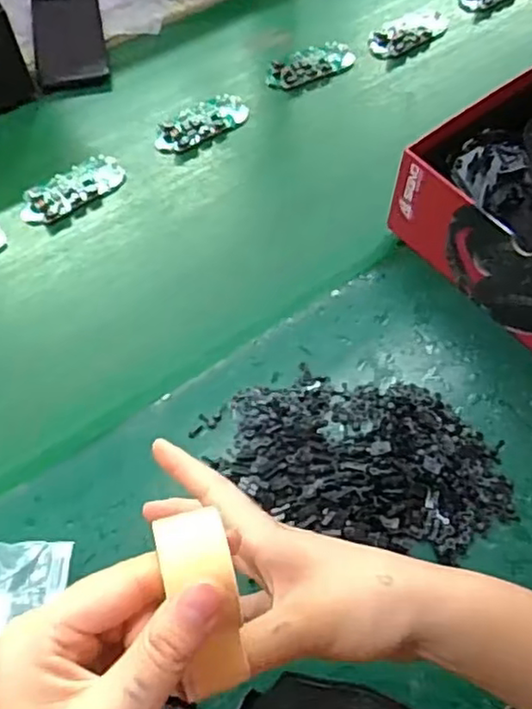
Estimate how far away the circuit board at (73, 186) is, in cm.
60.8
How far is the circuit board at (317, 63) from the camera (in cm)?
69.4
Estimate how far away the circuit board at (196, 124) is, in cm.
65.3
